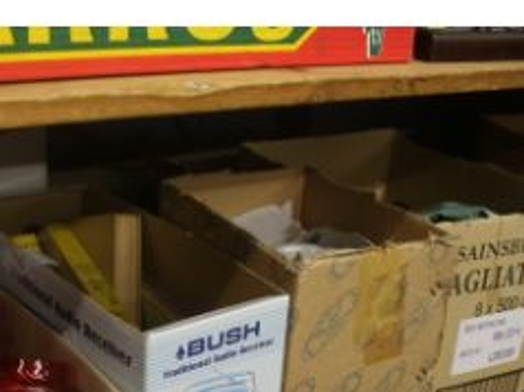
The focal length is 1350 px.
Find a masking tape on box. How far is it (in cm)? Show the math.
Pixel: (381, 307)
Endpoints: (375, 362), (386, 249)
Apparent span = sqrt((386 - 375)^2 + (362 - 249)^2) = 114 px
True span ≈ 12.7 cm
Depth = focal length * true span / apparent span = 1350 * 12.7 / 114 = 150.4 cm
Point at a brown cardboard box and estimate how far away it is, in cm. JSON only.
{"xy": [335, 324], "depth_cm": 149.7}
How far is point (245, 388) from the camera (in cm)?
146.7
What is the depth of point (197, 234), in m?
1.59
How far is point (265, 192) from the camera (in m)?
1.74
